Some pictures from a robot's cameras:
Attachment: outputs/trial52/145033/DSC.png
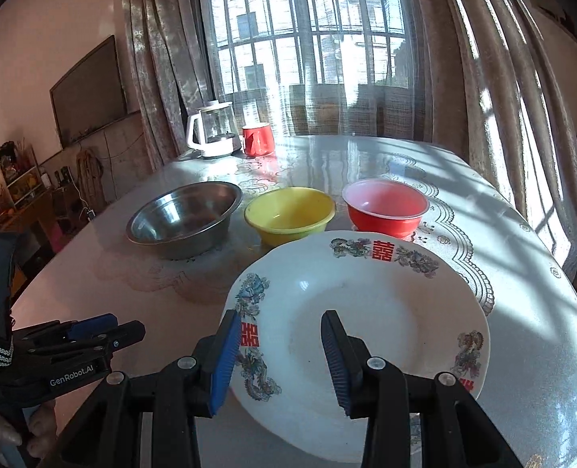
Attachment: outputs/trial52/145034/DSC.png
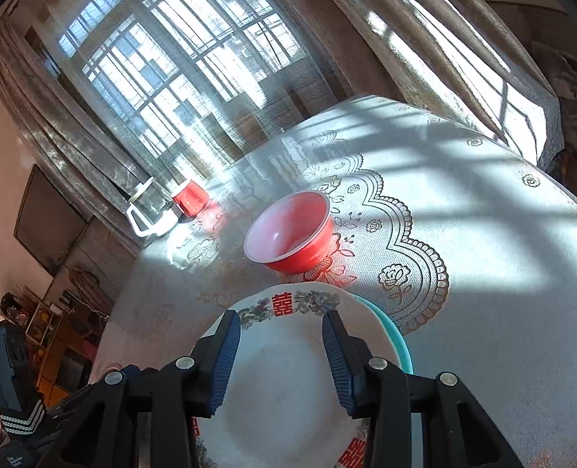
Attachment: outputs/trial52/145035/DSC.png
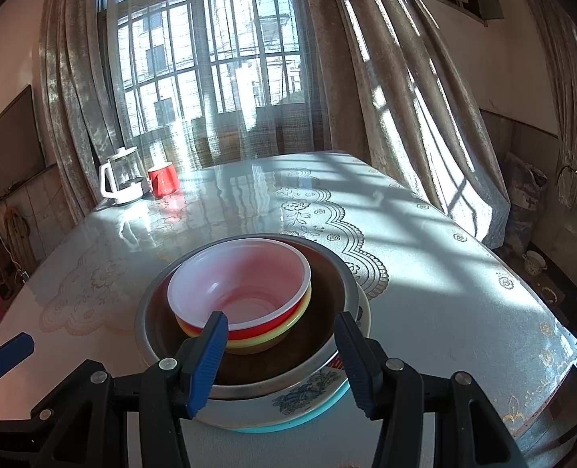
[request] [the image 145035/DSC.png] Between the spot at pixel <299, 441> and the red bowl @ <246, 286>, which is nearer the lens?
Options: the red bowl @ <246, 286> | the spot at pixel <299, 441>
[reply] the spot at pixel <299, 441>
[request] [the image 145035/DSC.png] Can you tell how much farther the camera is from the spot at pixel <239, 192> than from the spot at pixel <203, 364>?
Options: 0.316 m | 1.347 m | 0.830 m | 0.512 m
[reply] 0.512 m
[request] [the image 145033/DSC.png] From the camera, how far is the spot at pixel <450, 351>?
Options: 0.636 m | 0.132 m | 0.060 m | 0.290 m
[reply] 0.132 m
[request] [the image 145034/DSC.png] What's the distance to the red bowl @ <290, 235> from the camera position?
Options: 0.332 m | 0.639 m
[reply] 0.332 m
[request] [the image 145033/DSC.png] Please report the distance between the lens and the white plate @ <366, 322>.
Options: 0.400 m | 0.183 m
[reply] 0.183 m
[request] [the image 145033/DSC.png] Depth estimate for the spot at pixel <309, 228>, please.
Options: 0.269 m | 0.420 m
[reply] 0.269 m
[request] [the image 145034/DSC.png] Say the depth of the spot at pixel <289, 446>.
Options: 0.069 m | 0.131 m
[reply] 0.131 m
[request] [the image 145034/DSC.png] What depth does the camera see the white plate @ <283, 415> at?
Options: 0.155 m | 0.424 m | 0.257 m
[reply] 0.155 m
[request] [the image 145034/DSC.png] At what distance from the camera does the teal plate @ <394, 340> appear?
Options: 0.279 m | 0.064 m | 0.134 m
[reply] 0.134 m
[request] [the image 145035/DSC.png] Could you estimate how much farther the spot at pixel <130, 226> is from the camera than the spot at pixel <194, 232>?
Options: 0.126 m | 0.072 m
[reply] 0.072 m
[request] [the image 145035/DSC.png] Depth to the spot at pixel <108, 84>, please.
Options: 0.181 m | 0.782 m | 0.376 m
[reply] 0.782 m
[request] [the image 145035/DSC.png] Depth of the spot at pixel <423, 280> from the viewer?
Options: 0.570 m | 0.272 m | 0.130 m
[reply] 0.272 m
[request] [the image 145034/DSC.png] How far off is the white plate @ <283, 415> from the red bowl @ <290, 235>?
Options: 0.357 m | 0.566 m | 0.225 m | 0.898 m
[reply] 0.225 m
